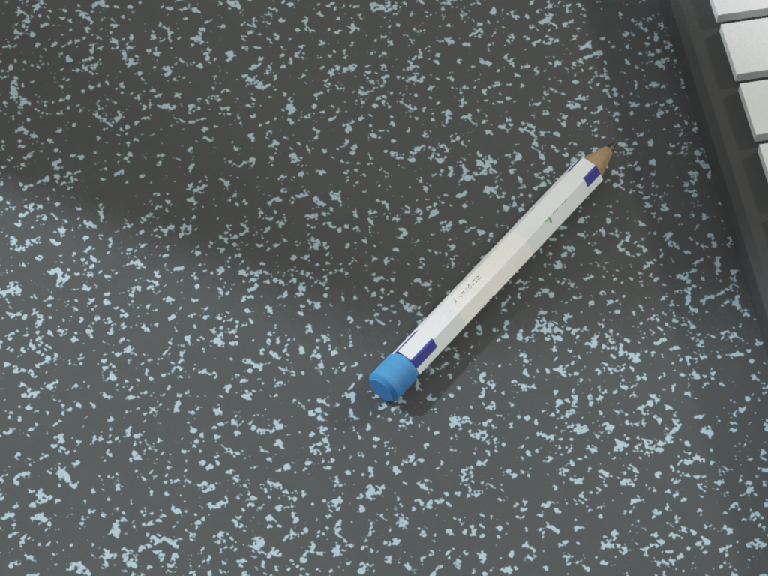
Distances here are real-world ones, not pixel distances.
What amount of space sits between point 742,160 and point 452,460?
4.17 inches

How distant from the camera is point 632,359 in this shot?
685mm

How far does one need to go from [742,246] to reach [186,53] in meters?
0.153

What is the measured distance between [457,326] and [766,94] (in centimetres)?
9.9

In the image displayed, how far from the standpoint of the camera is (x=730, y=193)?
0.697m

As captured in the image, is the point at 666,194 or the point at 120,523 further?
the point at 666,194

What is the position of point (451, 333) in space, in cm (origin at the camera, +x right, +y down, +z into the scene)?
(1.6, 1.1, 68.2)

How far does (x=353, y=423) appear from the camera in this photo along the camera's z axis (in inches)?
26.57

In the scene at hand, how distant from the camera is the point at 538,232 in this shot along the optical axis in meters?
0.696

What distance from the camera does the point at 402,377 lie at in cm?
67.3

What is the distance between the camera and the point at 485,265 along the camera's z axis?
690 millimetres

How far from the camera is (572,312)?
0.692 metres

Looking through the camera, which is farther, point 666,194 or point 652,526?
point 666,194

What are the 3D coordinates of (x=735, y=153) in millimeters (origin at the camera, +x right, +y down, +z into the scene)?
(86, -33, 701)

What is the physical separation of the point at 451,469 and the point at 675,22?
138 millimetres

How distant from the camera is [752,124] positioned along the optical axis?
702mm

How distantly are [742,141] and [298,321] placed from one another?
11.8 centimetres

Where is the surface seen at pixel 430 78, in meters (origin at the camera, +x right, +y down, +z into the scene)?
(0.012, -0.054, 0.731)

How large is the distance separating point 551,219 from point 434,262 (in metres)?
0.030

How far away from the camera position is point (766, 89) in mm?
708
